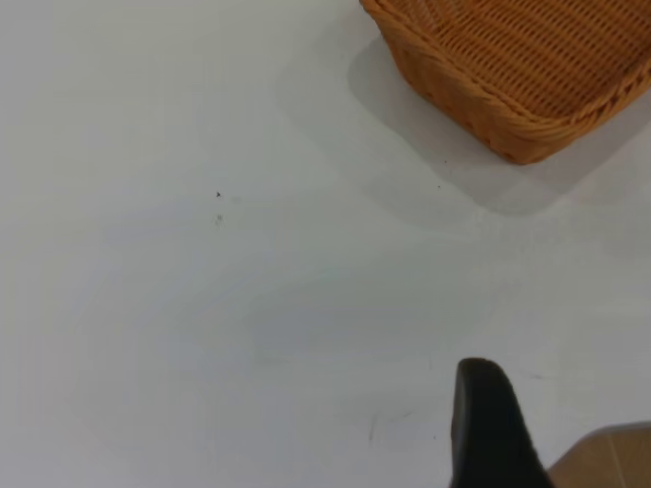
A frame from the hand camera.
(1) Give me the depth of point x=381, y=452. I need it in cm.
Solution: ~41.9 cm.
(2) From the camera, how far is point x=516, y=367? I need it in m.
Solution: ~0.435 m.
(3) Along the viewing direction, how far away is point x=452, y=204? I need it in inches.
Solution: ~19.5 in.
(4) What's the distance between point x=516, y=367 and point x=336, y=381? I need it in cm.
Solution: ~11.8 cm.
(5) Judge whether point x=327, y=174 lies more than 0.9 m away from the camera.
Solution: No.
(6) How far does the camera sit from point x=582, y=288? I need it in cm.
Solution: ~45.6 cm.
